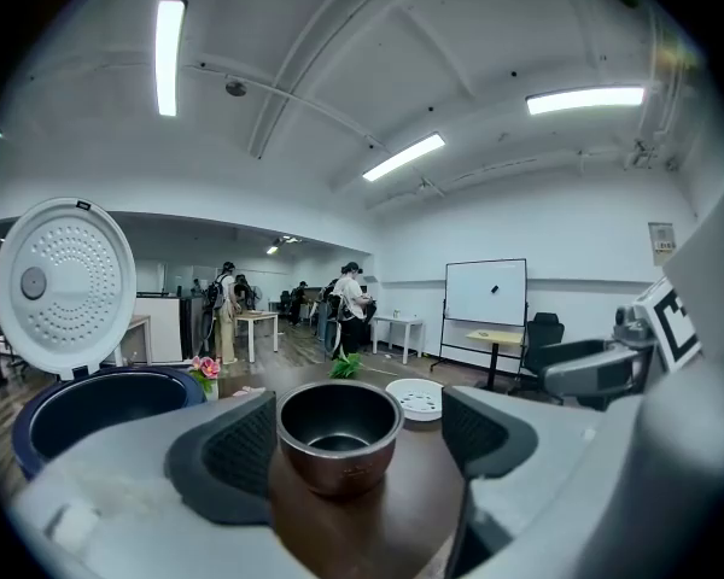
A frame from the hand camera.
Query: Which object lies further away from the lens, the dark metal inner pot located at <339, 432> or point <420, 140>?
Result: point <420, 140>
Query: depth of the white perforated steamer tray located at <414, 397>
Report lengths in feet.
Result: approximately 1.8 feet
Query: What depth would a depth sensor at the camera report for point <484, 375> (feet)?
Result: approximately 7.3 feet
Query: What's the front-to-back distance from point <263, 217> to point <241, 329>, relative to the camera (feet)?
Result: approximately 5.6 feet
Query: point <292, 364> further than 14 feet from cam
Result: no
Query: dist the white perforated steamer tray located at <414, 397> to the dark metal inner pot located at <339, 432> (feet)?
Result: approximately 1.0 feet
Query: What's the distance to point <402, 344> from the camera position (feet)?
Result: approximately 11.7 feet
